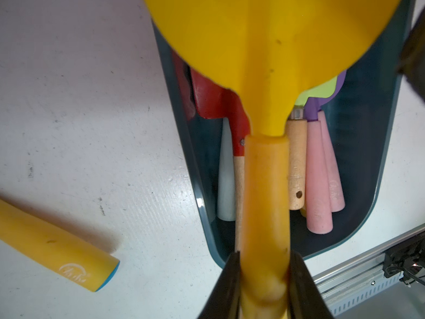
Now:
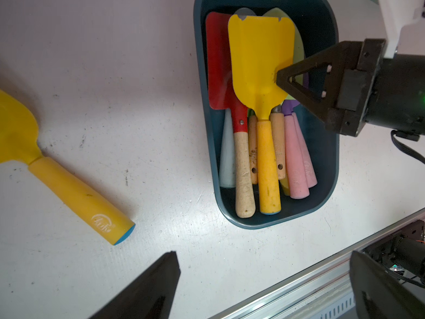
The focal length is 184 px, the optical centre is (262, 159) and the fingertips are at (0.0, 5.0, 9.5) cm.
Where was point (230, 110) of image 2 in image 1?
[229, 120]
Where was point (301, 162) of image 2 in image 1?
[326, 188]
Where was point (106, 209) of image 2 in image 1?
[77, 254]
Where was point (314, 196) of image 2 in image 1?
[340, 224]
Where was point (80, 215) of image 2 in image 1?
[44, 264]
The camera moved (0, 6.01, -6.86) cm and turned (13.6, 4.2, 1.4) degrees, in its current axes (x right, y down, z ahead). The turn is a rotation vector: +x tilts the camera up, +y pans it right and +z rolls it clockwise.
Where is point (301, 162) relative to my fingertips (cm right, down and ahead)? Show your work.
Match in image 1: (326, 188)
Lens distortion: small
Without the rotation = (326, 188) rotated by (-13.6, -4.2, -1.4) degrees = (316, 233)
Shift in y = 233 - 162 = 71 px
Pixels from centre = 233 - 159 = 74 px
Depth = (focal length * move down - pixels from centre * move ahead) / shift = (184 * 6.01 - 74 * (-6.86)) / 71 = (1105.84 - (-507.64)) / 71 = 1613.48 / 71 = 22.7 cm
Right of the camera = (x - centre x) * depth / focal length = (301 - 262) * 22.7 / 184 = 4.8 cm
Down from the camera = (y - centre y) * depth / focal length = (162 - 159) * 22.7 / 184 = 0.4 cm
Offset = (right, down, depth) - fingertips = (4.8, 0.4, 22.7) - (0.0, 5.0, 9.5) = (4.8, -4.6, 13.2) cm
Between the fingers? no
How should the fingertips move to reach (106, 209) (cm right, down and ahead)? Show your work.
Match in image 1: (77, 254)
Lens distortion: small
Without the rotation = (77, 254) rotated by (-13.6, -4.2, -1.4) degrees = (11, 338)
Shift in y = 338 - 209 = 129 px
Pixels from centre = 338 - 159 = 179 px
Depth = (focal length * move down - pixels from centre * move ahead) / shift = (184 * 6.01 - 179 * (-6.86)) / 129 = (1105.84 - (-1227.94)) / 129 = 2333.78 / 129 = 18.1 cm
Right of the camera ≈ -15.4 cm
Down from the camera ≈ 4.6 cm
Offset = (right, down, depth) - fingertips = (-15.4, 4.6, 18.1) - (0.0, 5.0, 9.5) = (-15.4, -0.4, 8.6) cm
Between the fingers? no
